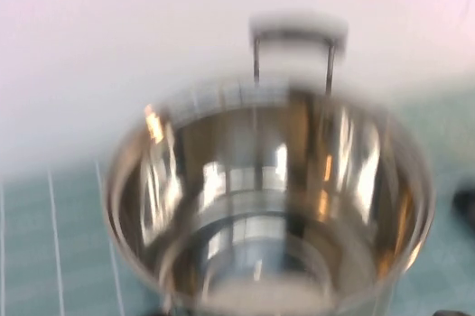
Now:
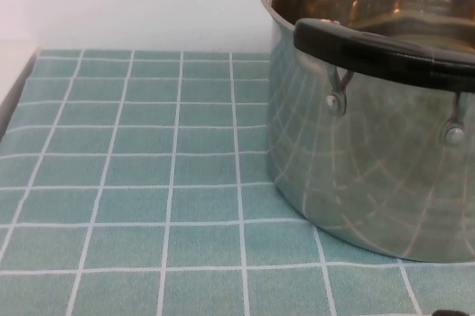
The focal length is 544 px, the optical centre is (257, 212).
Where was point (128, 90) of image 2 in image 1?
[6, 243]
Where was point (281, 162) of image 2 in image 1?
out of view
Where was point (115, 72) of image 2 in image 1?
out of view
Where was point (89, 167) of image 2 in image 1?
out of view
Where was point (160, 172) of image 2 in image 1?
out of view
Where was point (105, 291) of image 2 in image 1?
out of view
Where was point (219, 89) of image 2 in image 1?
[94, 221]
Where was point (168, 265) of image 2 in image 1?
out of view
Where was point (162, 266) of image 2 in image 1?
out of view
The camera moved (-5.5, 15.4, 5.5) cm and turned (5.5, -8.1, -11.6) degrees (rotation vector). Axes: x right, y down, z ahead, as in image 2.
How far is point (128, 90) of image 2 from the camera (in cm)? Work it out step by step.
Match in image 1: (6, 243)
Lens distortion: small
With the camera's turn undone = (6, 243) rotated by (-5.5, 8.1, 11.6) degrees = (86, 251)
Parallax in y = 251 - 90 = 161 px
Pixels from centre = 251 - 212 = 39 px
Depth = (focal length * move down - pixels from centre * move ahead) / parallax = (544 * 15.4 - 39 * 5.5) / 161 = (8377.6 - 214.5) / 161 = 8163.1 / 161 = 50.7 cm
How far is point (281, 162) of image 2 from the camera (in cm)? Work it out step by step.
Match in image 1: out of view, so can't triangulate
Depth ≈ 36.9 cm
